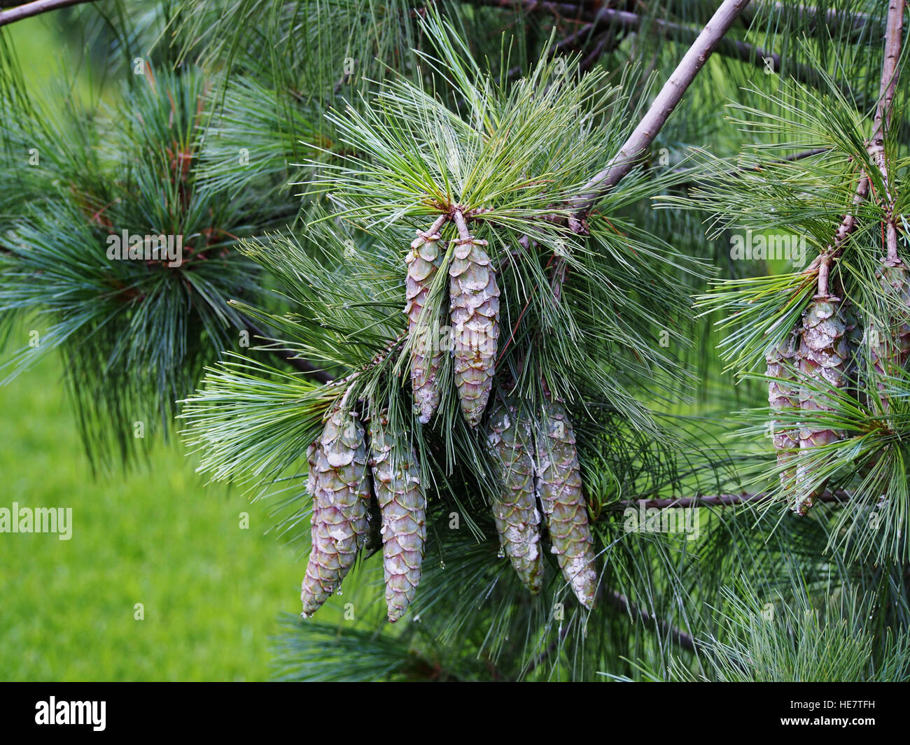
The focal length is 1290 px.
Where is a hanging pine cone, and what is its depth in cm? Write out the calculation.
Location: (821, 373)
Opposite edges: (804, 513), (830, 296)
Size in the image = sqrt((830 - 804)**2 + (513 - 296)**2) = 219 px
Physical size ~ 15.5 cm
Depth = focal length * physical size / size in the image = 1290 * 15.5 / 219 = 91.3 cm
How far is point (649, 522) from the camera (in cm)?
109.4
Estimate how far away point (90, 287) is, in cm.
127.3
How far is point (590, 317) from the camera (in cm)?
99.7
